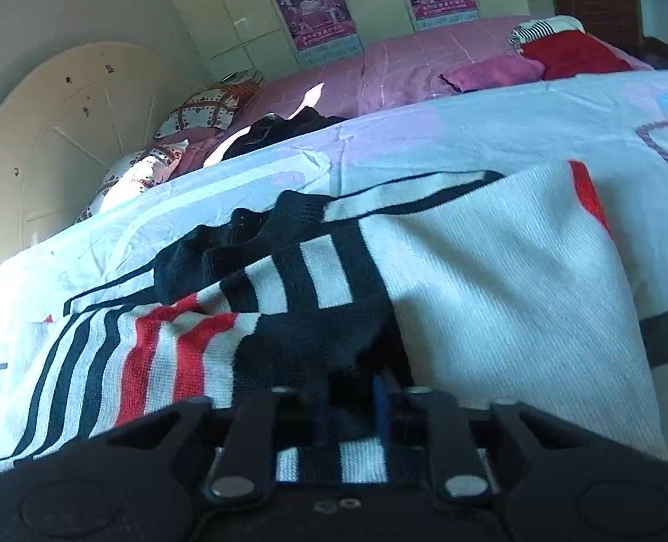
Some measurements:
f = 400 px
**Find the distance between point (x=518, y=294) and point (x=427, y=339). (in cm)**
4.3

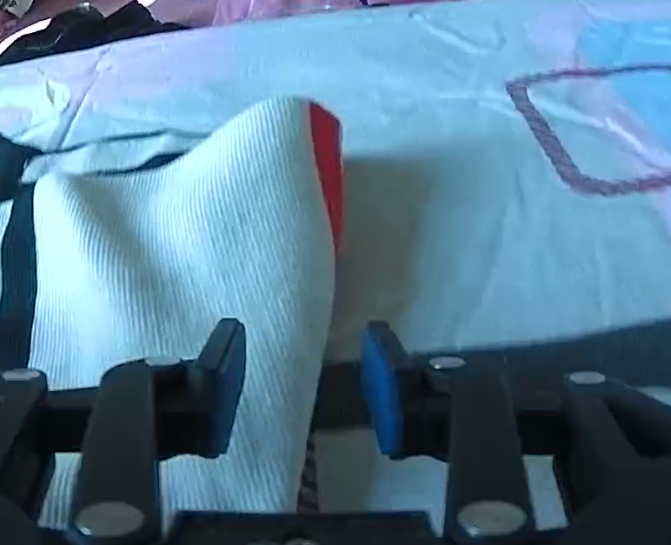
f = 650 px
**Find the distance between point (x=445, y=392) and point (x=389, y=103). (in cm)**
24.0

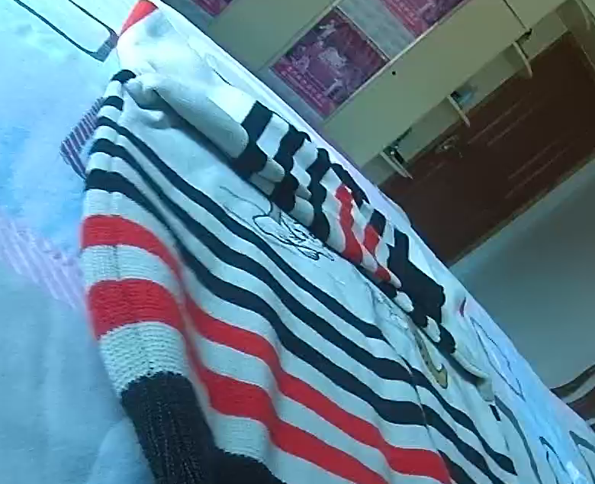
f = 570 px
**Find the distance between point (x=56, y=285) and point (x=386, y=52). (in cm)**
285.1

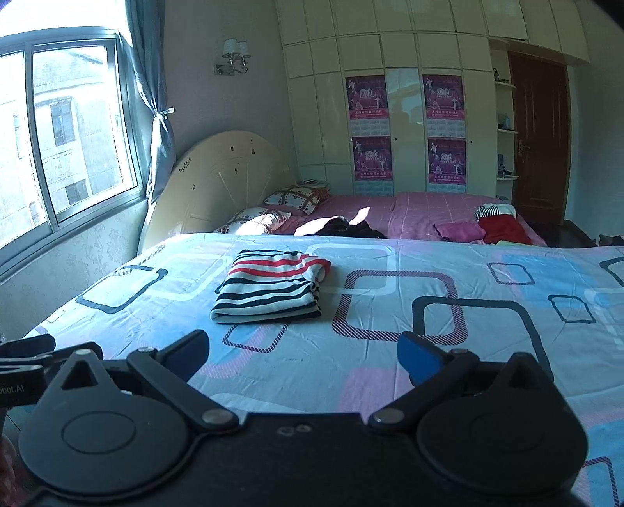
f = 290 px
**Find the distance between point (x=351, y=75) and point (x=94, y=132). (in cm)**
228.6

